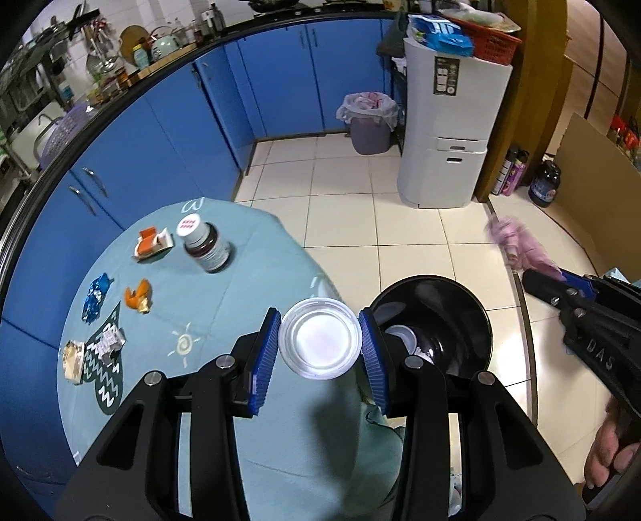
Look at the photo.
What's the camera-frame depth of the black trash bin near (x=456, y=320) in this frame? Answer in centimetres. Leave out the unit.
43.0
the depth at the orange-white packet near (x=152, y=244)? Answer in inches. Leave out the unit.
11.3
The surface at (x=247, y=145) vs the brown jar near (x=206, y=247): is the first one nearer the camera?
Nope.
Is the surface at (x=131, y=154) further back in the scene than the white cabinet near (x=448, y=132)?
Nope.
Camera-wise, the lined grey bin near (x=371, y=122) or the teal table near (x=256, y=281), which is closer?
teal table
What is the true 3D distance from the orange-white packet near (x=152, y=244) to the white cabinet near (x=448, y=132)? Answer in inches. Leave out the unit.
35.5
